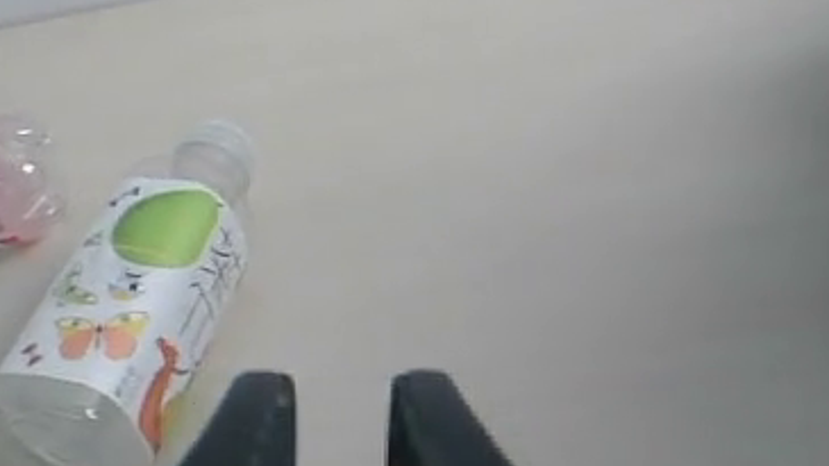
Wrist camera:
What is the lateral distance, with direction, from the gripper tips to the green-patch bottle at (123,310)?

left: 8.3 cm

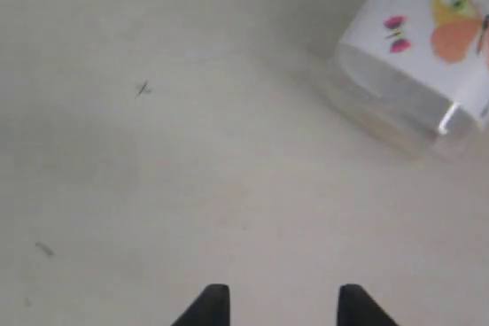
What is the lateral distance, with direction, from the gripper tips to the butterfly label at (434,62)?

right: 4.8 cm

